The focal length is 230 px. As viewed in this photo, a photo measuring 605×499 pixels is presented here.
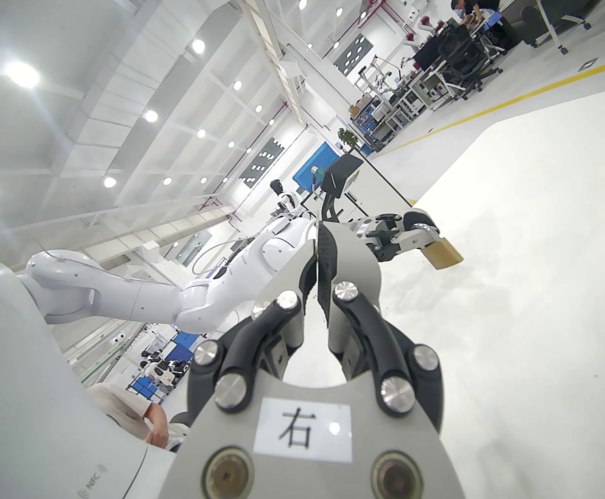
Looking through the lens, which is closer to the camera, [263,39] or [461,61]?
[461,61]

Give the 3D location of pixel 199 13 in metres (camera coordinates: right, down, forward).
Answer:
(-1.510, -3.035, 2.787)

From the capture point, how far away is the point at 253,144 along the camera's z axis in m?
6.032

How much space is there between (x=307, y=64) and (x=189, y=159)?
10.814 feet

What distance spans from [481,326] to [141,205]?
5474mm

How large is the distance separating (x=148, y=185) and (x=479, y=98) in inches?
231.88

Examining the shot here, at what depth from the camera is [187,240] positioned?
19.033ft

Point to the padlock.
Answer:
(442, 254)

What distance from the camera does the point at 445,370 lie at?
0.719 ft

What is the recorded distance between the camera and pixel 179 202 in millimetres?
5503

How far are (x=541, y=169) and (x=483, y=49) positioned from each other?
15.753 feet

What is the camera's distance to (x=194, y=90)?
3750mm

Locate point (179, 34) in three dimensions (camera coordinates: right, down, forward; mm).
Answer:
(-1763, -2729, 2780)

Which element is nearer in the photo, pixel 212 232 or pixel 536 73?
pixel 536 73

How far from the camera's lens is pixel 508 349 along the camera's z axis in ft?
0.604

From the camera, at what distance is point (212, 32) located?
3197 millimetres

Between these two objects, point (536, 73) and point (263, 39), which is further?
point (263, 39)

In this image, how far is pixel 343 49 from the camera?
5.663 meters
